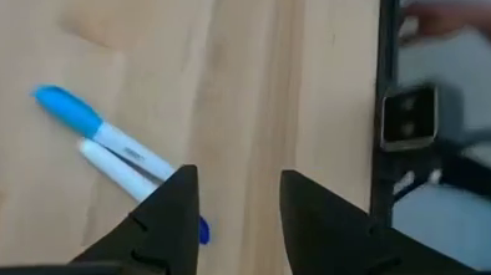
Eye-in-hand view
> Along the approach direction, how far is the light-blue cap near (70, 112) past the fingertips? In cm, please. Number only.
10.6
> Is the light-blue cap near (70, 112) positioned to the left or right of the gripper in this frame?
left
